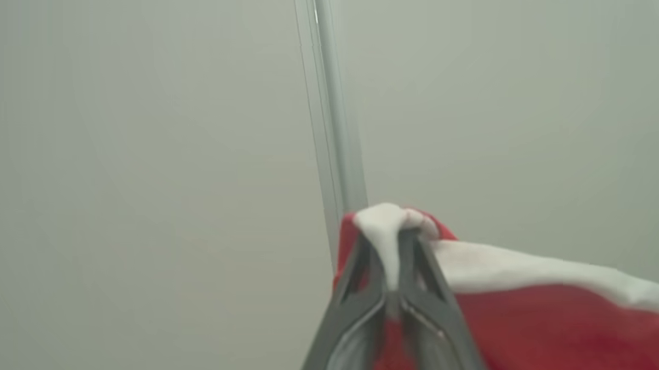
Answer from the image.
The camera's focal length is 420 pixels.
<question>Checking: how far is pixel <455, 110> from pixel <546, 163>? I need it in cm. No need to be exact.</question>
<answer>22</answer>
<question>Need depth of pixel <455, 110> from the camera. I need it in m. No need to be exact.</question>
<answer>0.69</answer>
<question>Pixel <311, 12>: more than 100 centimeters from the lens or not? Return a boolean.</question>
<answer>False</answer>
